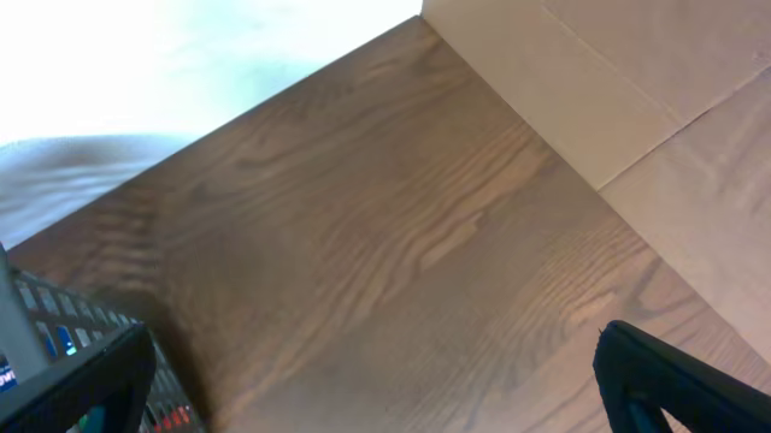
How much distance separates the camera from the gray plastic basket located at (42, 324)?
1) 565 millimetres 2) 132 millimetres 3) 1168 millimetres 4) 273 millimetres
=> 4
